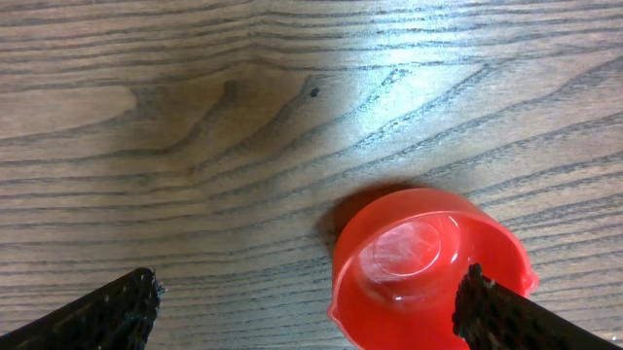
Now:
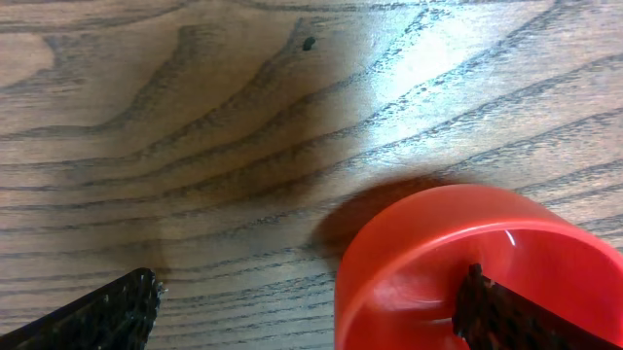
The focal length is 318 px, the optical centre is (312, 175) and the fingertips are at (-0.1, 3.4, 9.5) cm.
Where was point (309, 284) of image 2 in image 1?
[314, 264]
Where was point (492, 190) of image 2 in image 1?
[439, 192]
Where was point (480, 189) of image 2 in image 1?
[430, 191]
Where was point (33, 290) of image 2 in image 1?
[110, 268]
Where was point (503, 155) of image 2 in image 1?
[454, 169]
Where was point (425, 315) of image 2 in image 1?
[400, 286]
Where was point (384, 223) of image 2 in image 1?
[363, 215]
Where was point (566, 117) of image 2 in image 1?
[497, 142]
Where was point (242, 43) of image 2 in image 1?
[268, 92]
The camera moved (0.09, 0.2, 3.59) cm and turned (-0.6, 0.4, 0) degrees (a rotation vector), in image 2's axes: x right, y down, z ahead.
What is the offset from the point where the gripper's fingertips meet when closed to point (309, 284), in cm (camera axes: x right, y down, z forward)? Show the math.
Same point in image 1: (314, 264)
Lens distortion: small
With the camera's turn undone = (314, 264) rotated by (0.6, -0.4, 0) degrees = (312, 260)
Parallax in y = 260 − 284 = -24 px
Pixels from centre = 260 − 175 = 85 px
Depth = (focal length × move down − pixels from centre × move ahead) / parallax = (318 × 0.2 − 85 × 3.59) / (-24) = (63.6 − 305.15) / (-24) = -241.55 / (-24) = 10.1 cm
Right of the camera = (x − centre x) × depth / focal length = (309 − 312) × 10.1 / 318 = -0.1 cm
Down from the camera = (y − centre y) × depth / focal length = (284 − 175) × 10.1 / 318 = 3.5 cm
Offset = (right, down, depth) − fingertips = (-0.1, 3.5, 10.1) − (-0.1, 3.4, 9.5) = (0.0, 0.1, 0.6) cm
Is that point where the fingertips would close? yes
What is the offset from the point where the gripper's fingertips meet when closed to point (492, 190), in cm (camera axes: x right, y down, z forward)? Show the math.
Same point in image 1: (439, 192)
Lens distortion: small
With the camera's turn undone = (439, 192) rotated by (0.6, -0.4, 0) degrees = (436, 189)
Parallax in x = 436 − 492 = -56 px
Pixels from centre = 436 − 312 = 124 px
Depth = (focal length × move right − pixels from centre × move ahead) / parallax = (318 × 0.09 − 124 × 3.59) / (-56) = (28.62 − 445.16) / (-56) = -416.54 / (-56) = 7.4 cm
Right of the camera = (x − centre x) × depth / focal length = (492 − 312) × 7.4 / 318 = 4.2 cm
Down from the camera = (y − centre y) × depth / focal length = (190 − 175) × 7.4 / 318 = 0.3 cm
Offset = (right, down, depth) − fingertips = (4.2, 0.3, 7.4) − (-0.1, 3.4, 9.5) = (4.3, -3.1, -2.1) cm
Is that point where the fingertips would close? no
